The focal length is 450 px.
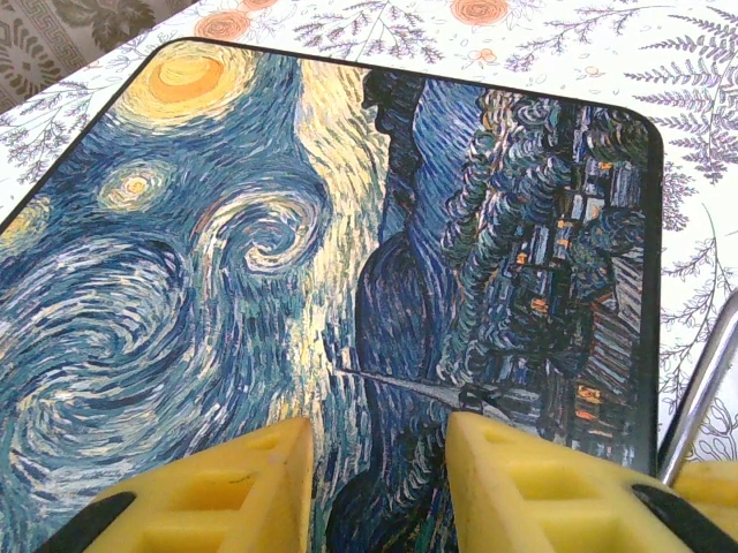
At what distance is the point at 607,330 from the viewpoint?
10.6cm

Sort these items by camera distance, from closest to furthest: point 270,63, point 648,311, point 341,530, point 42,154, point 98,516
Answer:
point 98,516
point 341,530
point 648,311
point 270,63
point 42,154

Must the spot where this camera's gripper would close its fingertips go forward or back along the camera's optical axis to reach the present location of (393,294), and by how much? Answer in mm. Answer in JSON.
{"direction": "forward", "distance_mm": 18}

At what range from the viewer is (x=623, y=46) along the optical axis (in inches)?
11.21

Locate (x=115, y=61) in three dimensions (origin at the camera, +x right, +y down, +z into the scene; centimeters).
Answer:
(-17.5, -14.7, 30.3)

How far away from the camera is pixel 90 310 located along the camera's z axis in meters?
0.114

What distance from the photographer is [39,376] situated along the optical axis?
10.5 cm

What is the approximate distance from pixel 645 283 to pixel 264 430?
0.096 m

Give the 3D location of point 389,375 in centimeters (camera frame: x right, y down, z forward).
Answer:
(0.4, 2.2, 10.2)

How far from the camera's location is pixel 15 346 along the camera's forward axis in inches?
4.30

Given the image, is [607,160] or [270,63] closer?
[607,160]

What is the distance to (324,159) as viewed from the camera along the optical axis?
13.4 cm

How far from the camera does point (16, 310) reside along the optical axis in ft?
0.376

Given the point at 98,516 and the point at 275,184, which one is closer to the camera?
the point at 98,516

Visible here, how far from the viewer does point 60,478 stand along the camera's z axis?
94 mm

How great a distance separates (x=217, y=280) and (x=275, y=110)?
63mm

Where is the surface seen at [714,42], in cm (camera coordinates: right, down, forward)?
(21.6, -14.9, 28.2)

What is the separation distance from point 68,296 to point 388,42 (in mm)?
260

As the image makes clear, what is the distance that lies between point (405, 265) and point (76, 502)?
8.9 centimetres

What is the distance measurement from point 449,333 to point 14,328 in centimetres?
10.8

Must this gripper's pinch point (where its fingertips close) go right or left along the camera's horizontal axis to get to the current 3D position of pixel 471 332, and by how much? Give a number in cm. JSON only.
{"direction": "right", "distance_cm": 2.1}

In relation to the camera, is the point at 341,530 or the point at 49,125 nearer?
the point at 341,530

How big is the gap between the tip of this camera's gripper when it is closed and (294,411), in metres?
0.020

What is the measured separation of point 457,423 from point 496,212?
61 millimetres

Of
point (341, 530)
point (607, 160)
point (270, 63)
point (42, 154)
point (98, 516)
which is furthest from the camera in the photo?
point (42, 154)

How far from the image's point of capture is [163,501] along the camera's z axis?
0.206 ft

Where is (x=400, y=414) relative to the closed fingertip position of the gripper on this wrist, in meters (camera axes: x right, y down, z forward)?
(0.004, -0.005, 0.004)
